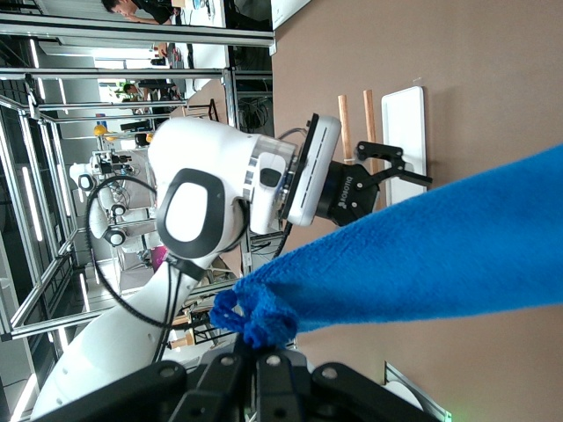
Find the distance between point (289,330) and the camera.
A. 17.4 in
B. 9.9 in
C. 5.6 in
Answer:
C
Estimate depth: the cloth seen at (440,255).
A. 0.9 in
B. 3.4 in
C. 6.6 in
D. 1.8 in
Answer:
C
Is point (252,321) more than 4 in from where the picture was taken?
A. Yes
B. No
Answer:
A
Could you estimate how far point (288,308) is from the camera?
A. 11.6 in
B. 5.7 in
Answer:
B
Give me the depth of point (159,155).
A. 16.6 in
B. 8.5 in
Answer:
A
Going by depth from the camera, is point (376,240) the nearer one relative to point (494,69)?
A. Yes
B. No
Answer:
A
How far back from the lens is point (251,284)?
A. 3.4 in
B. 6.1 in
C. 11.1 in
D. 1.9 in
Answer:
B
